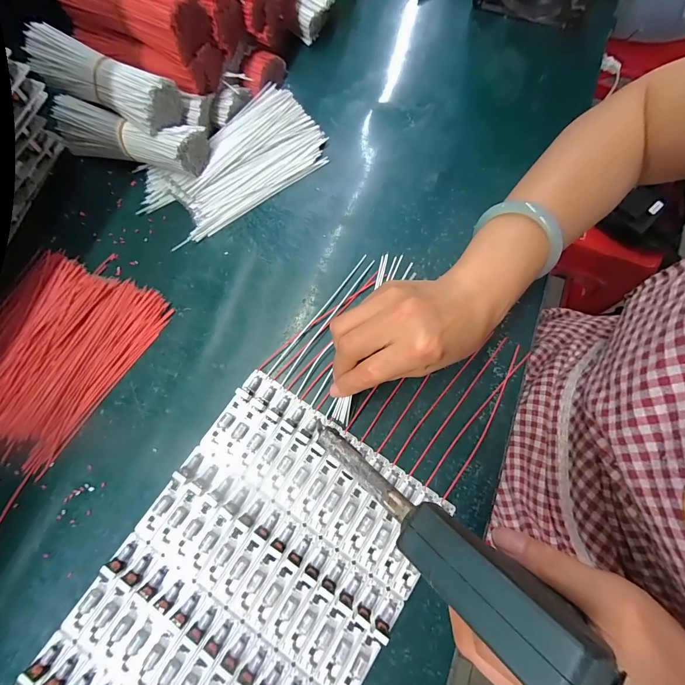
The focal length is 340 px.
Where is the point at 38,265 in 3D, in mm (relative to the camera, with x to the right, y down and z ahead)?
(-272, -69, 305)

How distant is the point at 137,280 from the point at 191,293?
5.0cm

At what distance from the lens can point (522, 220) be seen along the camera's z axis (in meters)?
0.256

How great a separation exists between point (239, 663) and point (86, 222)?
38.8cm

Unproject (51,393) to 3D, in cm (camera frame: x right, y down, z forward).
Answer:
(-23.6, 4.1, 27.6)

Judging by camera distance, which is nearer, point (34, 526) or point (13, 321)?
point (34, 526)

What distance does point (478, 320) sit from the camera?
24.1cm

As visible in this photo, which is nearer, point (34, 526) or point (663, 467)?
point (663, 467)

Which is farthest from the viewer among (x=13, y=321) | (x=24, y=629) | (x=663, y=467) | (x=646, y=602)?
(x=13, y=321)

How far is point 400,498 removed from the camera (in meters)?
0.187

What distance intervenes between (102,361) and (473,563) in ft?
1.003

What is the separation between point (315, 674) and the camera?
23.4 cm

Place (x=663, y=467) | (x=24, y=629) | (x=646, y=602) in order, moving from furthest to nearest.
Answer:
(x=24, y=629)
(x=663, y=467)
(x=646, y=602)

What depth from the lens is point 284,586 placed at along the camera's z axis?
245mm

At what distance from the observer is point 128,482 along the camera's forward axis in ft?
0.874

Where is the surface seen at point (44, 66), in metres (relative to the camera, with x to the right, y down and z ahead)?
(-0.276, -0.256, 0.316)

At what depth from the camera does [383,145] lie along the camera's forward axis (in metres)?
0.345

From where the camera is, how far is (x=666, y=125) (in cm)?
24.5

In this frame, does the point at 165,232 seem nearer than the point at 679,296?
No

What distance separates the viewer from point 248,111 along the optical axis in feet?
1.119

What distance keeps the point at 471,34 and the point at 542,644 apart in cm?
54.2

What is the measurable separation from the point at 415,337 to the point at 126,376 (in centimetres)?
24.2

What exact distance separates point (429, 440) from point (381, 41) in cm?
42.9
